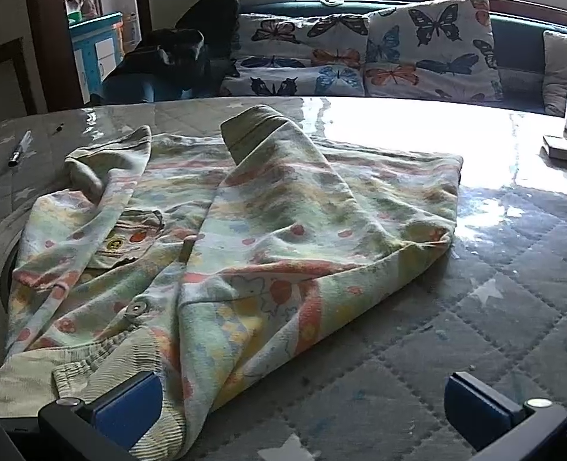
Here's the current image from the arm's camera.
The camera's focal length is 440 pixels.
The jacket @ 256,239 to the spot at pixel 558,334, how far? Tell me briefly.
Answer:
Best guess: 7.6 in.
